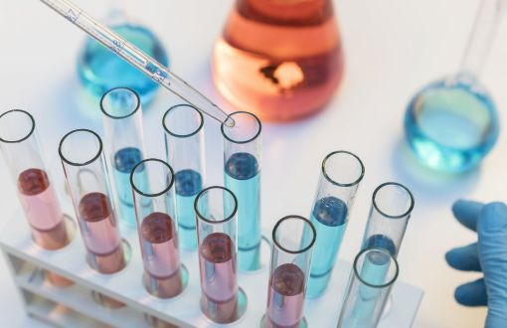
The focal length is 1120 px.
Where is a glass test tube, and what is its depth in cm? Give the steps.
Location: (246, 183)
Edges: (240, 111), (252, 268)
Span in pixels = sqrt((252 - 240)**2 + (268 - 111)**2) = 157 px
True span ~ 6.3 cm
Distance = focal length * true span / span in pixels = 1120 * 6.3 / 157 = 44.9 cm
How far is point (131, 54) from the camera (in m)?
0.454
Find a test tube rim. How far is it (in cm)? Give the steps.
Location: (372, 284)
Edges: (354, 260), (399, 274)
Span in pixels = sqrt((399 - 354)**2 + (274 - 260)**2) = 47 px
True span ~ 1.7 cm
Distance = focal length * true span / span in pixels = 1120 * 1.7 / 47 = 40.5 cm
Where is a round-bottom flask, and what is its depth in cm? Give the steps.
Location: (451, 124)
Edges: (425, 164), (478, 83)
Span in pixels = sqrt((478 - 425)**2 + (164 - 83)**2) = 97 px
True span ~ 4.6 cm
Distance = focal length * true span / span in pixels = 1120 * 4.6 / 97 = 53.1 cm
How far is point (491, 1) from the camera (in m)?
0.511
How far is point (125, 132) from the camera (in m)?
0.466
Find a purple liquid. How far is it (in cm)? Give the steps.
Location: (219, 277)
Edges: (216, 233), (222, 322)
Span in pixels = sqrt((222 - 216)**2 + (322 - 233)**2) = 89 px
True span ~ 3.5 cm
Distance = focal length * true span / span in pixels = 1120 * 3.5 / 89 = 44.0 cm
